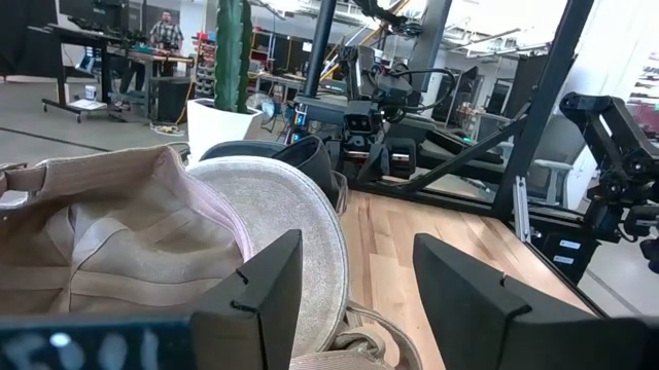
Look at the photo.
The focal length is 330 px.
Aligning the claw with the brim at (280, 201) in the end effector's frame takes 4.3 cm to the left and 2.5 cm down.
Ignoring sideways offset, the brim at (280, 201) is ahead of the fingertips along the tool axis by 9.8 cm.
